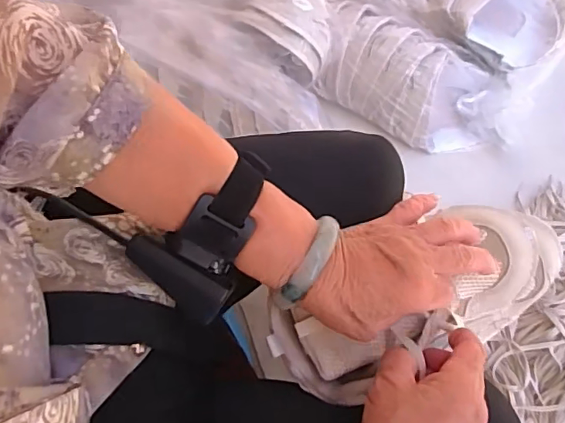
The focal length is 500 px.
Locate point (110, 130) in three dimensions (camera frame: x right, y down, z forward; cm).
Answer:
(-8.7, -4.3, 26.5)

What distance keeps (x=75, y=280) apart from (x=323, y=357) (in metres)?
0.177

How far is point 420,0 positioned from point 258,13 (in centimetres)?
28.8

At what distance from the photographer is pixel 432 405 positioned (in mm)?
288

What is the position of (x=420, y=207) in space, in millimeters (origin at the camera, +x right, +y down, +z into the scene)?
(102, -4, 360)

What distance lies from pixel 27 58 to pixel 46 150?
4.5 centimetres

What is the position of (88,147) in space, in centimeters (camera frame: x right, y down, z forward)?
(-9.9, -3.3, 26.5)

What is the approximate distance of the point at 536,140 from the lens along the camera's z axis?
872 millimetres

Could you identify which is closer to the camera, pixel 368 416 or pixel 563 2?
pixel 368 416

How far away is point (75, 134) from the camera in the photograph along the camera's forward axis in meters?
0.260

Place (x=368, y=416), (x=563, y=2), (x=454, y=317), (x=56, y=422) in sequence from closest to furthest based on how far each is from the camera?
(x=56, y=422), (x=368, y=416), (x=454, y=317), (x=563, y=2)

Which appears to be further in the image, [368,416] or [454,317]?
[454,317]

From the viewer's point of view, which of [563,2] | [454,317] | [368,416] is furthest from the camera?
[563,2]

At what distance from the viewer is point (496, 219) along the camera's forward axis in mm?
371

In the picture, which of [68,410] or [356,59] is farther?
[356,59]

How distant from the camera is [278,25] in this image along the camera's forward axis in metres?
0.730

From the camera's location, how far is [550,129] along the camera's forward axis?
2.886 feet

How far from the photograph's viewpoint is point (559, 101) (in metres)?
0.890

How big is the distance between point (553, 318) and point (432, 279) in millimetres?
504

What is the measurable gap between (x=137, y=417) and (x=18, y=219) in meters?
0.133

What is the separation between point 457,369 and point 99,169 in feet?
0.783

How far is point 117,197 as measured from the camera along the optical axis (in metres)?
0.291

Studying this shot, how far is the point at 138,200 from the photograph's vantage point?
289 millimetres
